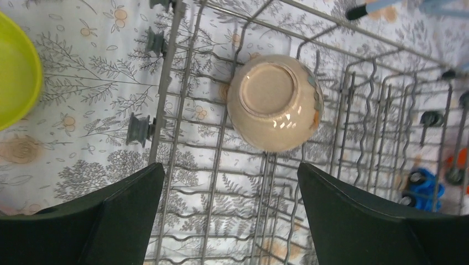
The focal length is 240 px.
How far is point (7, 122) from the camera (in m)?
0.199
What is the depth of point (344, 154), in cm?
38.6
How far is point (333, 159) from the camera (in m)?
0.378
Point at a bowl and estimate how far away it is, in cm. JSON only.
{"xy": [274, 99], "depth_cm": 23.2}
